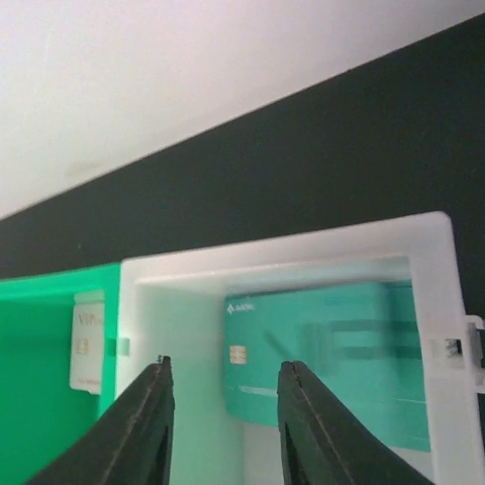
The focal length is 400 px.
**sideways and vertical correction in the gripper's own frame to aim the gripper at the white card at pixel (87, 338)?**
86 millimetres left; 93 millimetres down

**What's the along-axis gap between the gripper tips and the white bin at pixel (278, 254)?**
approx. 41 millimetres

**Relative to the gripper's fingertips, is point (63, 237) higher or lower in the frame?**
higher

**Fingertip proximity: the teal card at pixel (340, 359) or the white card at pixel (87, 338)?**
the teal card

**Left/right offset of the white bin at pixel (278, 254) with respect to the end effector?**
17 millimetres right

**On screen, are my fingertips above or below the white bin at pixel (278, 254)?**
below

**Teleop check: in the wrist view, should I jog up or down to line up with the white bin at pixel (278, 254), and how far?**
14 millimetres up

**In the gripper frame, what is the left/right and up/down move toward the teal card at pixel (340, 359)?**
48 millimetres right; 42 millimetres down

